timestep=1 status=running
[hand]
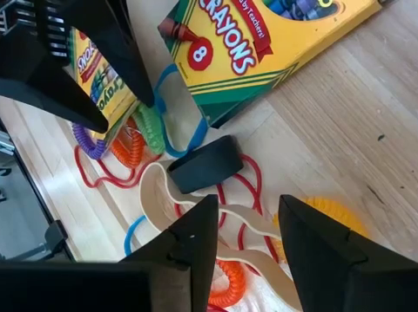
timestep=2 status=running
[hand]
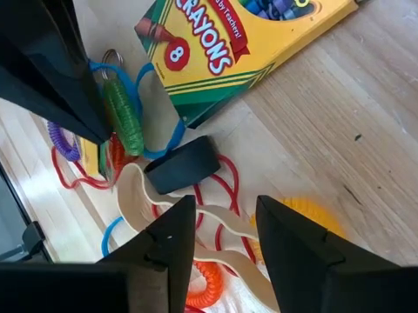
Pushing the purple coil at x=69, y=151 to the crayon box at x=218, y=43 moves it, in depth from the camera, closer
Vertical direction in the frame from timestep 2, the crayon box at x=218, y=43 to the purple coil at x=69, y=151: down.
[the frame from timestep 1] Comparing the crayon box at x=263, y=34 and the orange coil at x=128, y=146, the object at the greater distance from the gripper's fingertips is the orange coil.
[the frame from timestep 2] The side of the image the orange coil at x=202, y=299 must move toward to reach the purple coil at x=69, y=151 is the left.
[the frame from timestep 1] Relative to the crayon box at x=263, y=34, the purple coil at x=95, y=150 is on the left in the image.
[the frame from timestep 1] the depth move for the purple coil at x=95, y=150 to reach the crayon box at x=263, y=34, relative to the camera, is closer
